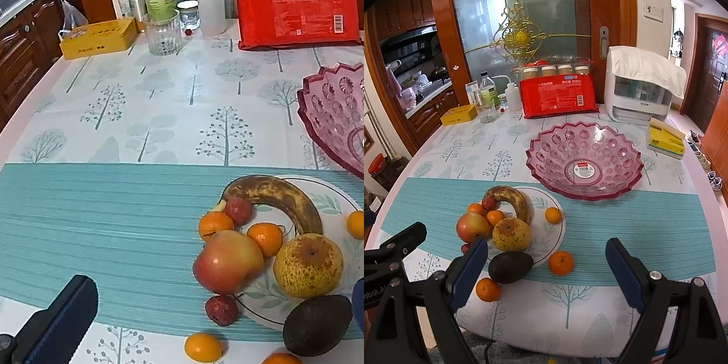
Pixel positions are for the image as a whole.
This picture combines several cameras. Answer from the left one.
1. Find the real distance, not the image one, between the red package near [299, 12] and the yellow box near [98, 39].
It comes to 46.4 cm.
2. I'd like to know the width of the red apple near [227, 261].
Looks like 6.5 cm.
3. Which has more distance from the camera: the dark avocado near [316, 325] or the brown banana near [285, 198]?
The brown banana is deeper.
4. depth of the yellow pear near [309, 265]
Roughly 27.6 cm from the viewpoint.
